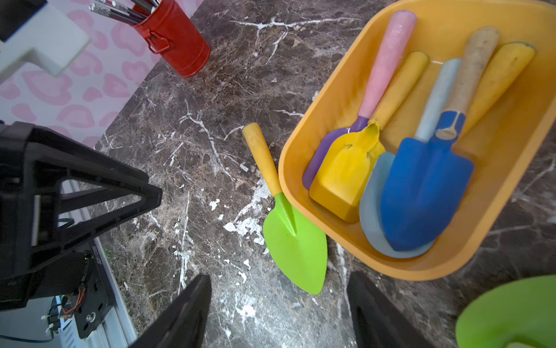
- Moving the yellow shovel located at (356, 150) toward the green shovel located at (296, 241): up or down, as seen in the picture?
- Down
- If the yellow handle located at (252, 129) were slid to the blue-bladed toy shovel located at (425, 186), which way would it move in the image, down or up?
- Down
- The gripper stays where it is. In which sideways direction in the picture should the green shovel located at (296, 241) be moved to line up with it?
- Left
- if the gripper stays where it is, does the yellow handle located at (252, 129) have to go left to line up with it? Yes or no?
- No
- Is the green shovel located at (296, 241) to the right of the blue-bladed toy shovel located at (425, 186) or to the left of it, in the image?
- Left
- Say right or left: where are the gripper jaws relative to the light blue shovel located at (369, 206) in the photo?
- Left
